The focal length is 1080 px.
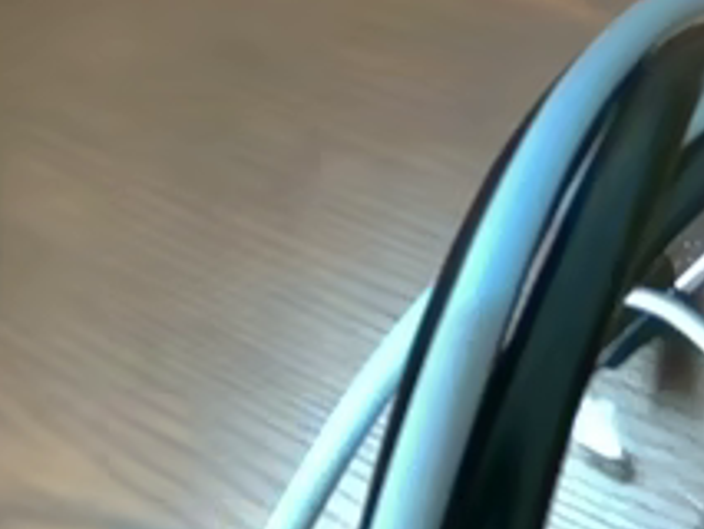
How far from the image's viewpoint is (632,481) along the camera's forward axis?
0.272 meters

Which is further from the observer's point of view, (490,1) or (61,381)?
(61,381)

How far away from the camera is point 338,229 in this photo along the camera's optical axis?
0.304 m

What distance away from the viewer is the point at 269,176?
313 mm

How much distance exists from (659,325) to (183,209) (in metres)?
0.144

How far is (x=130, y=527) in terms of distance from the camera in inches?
13.59

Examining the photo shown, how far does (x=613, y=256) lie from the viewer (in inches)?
2.79

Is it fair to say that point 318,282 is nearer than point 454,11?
No

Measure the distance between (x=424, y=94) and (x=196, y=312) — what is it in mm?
97

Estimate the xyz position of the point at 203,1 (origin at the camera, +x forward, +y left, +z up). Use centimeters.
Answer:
(31.8, 4.4, 7.6)

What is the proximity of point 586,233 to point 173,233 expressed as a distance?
268 millimetres

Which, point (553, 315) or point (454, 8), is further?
point (454, 8)

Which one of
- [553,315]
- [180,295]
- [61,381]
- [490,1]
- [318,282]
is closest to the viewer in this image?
[553,315]

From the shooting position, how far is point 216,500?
32.9cm

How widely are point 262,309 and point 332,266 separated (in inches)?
1.05

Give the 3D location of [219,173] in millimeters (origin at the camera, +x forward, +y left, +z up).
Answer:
(320, 39, 26)

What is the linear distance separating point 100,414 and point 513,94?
0.168 metres

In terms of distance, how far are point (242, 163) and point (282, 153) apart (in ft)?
0.044

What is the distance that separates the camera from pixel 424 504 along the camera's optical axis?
0.210ft

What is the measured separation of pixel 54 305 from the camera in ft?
1.154

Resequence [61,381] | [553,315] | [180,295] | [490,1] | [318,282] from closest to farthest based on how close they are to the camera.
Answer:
[553,315] → [490,1] → [318,282] → [180,295] → [61,381]

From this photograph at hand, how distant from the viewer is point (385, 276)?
29.9cm

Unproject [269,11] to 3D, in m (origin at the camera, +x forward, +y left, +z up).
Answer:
(0.309, 0.024, 0.071)
